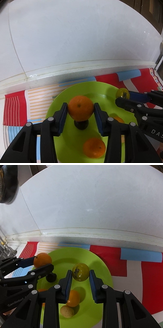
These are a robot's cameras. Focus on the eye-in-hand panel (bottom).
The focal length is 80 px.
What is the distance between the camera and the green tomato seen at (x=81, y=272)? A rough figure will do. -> 10 centimeters.
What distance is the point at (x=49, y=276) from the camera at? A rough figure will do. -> 16 centimeters.
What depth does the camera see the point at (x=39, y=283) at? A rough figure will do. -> 17 centimeters.
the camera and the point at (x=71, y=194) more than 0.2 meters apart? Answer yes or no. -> No.
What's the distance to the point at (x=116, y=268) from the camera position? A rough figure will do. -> 17 centimeters.
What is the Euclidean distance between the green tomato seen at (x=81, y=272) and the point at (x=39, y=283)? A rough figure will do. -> 14 centimeters.
